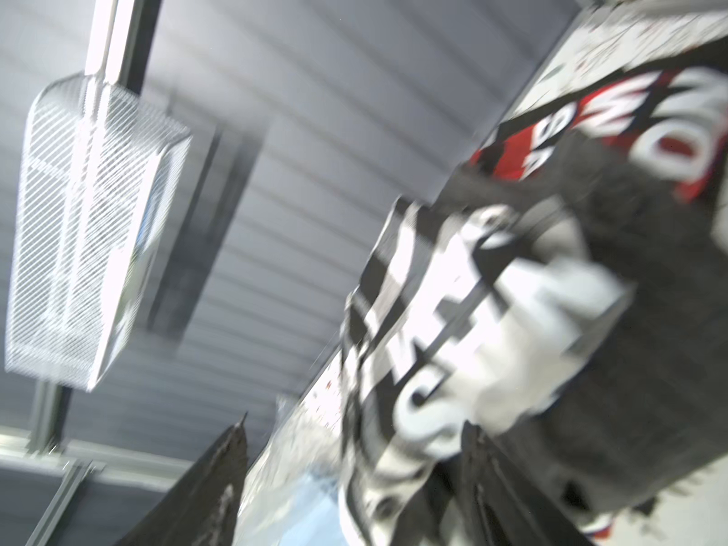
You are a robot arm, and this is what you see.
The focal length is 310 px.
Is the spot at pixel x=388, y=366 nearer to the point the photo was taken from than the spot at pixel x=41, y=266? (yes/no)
Yes

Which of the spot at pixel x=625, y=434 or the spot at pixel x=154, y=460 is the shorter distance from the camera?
The spot at pixel x=625, y=434

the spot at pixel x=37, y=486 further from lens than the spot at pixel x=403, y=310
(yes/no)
Yes

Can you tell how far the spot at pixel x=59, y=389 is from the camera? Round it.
0.60 m

